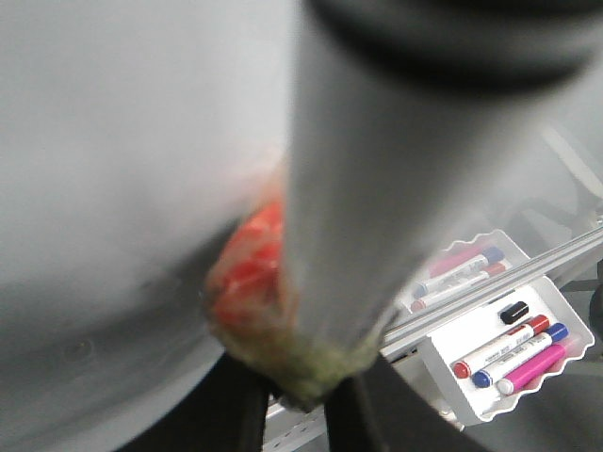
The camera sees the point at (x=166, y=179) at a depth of 9.8 cm.
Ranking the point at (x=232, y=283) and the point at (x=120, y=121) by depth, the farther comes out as the point at (x=232, y=283).
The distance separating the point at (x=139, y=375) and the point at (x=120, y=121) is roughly 11.4 cm.
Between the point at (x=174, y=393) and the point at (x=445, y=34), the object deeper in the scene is the point at (x=174, y=393).
